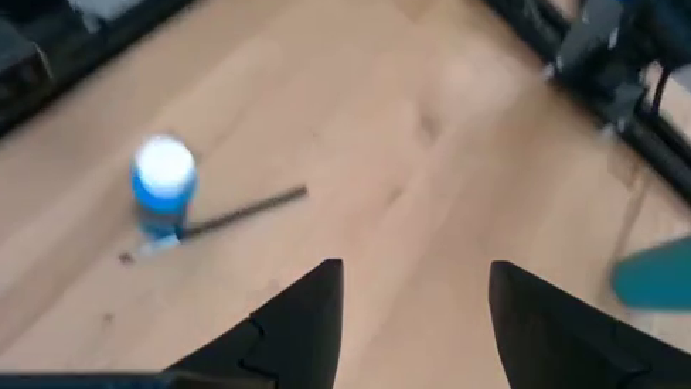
depth from camera for pixel (640, 313)
Tell me briefly.
Looking through the camera, pixel (640, 313) is about 18.4 in away.
For this image, is the camera closer to pixel (227, 236) or not, when compared with pixel (514, 258)? (Y/N)
Y.
How far does pixel (476, 299) lie from the point of view of this shot? Tell me briefly.
The camera is separated from pixel (476, 299) by 15.6 in.
How far back from the lens is pixel (477, 217)? Use a full sentence.
Relative to the camera, pixel (477, 217) sits at a depth of 16.7 in.
Please determine how far apart pixel (476, 299) and pixel (227, 236) are. Tell me briefly.
Straight-line distance, pixel (476, 299) to pixel (227, 236): 8.6 in.
Find the distance between pixel (186, 246) and the camera. Tell me briefly.
The camera depth at pixel (186, 246) is 12.8 in.
How far do you reckon pixel (514, 258) is from pixel (477, 217)? Use a full sentence.
Measured in 3D, the distance from pixel (514, 258) to pixel (477, 217) is 2.1 in.
what depth is pixel (667, 95) at
Tell me briefly.
The camera sees pixel (667, 95) at a depth of 23.1 in.
